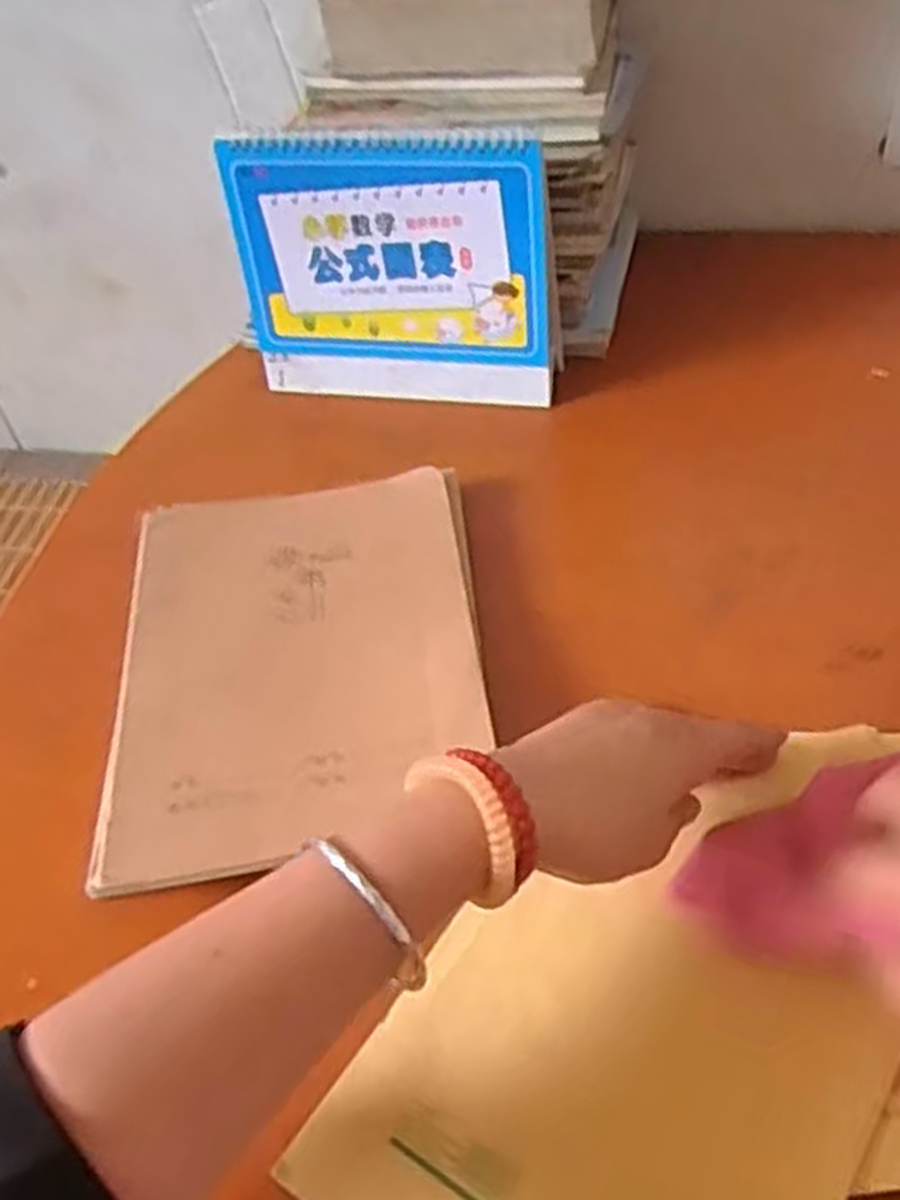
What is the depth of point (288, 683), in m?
0.531
